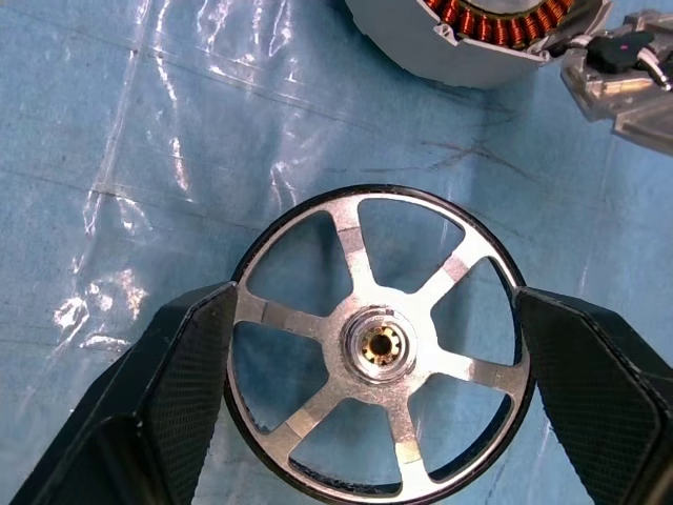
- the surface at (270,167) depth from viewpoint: 12.3 centimeters
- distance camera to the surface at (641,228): 18.2 centimeters
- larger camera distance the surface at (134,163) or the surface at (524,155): the surface at (524,155)
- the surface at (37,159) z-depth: 10.2 centimeters
